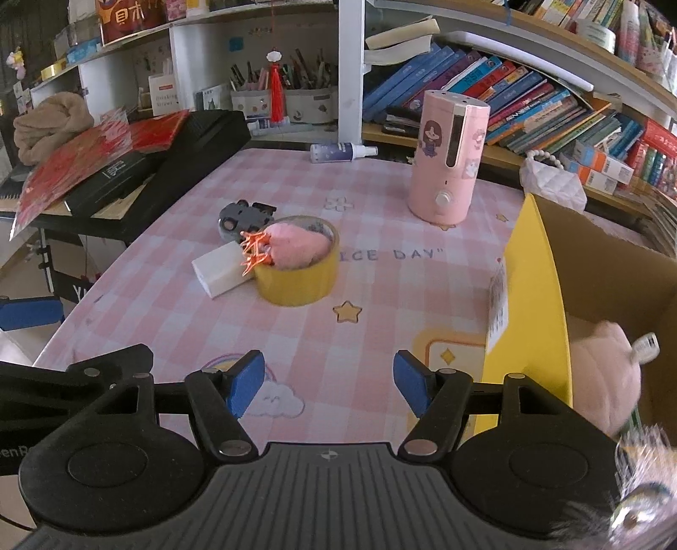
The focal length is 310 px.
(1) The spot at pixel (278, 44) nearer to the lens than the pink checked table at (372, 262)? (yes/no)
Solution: No.
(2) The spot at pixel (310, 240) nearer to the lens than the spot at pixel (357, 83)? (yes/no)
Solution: Yes.
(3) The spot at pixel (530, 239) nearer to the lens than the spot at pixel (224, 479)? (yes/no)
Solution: No.
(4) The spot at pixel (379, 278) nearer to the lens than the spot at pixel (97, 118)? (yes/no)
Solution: Yes.
